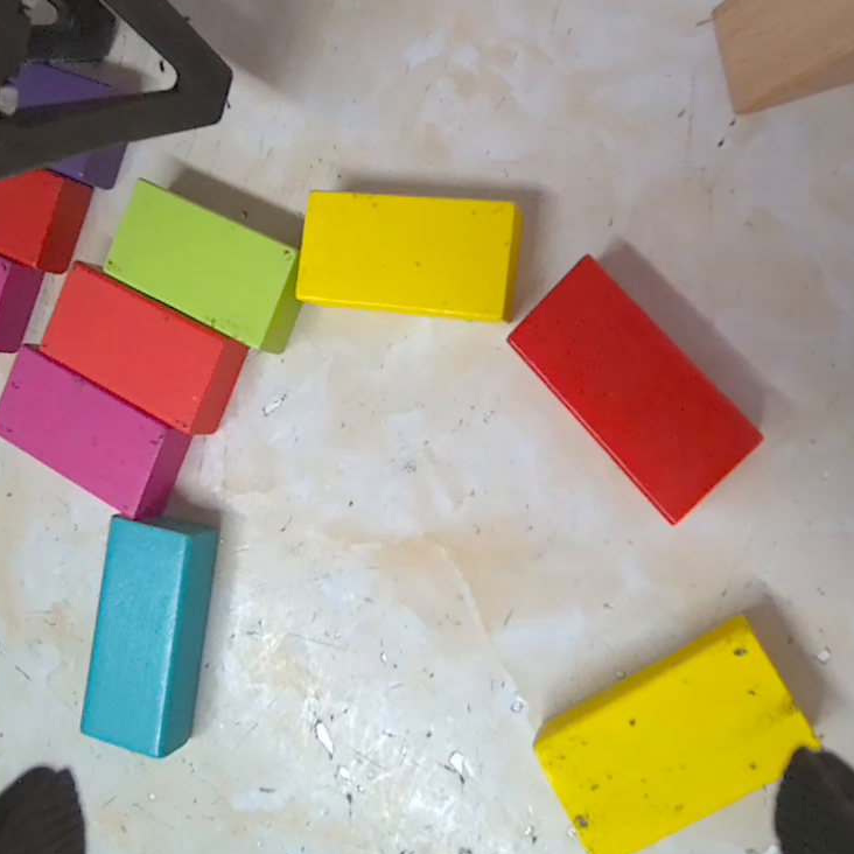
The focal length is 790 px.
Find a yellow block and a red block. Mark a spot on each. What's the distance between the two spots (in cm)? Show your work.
Yellow block: at (669, 735), depth ≈ 18.9 cm
Red block: at (635, 385), depth ≈ 19.8 cm
Gap across the image ≈ 7.9 cm
Depth gap = 19.8 - 18.9 = 0.9 cm
Total distance = √(gap across the image² + depth gap²) = √(7.9² + 0.9²) = 8.0 cm
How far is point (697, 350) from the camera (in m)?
0.21
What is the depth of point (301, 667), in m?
0.23
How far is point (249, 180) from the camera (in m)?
0.25
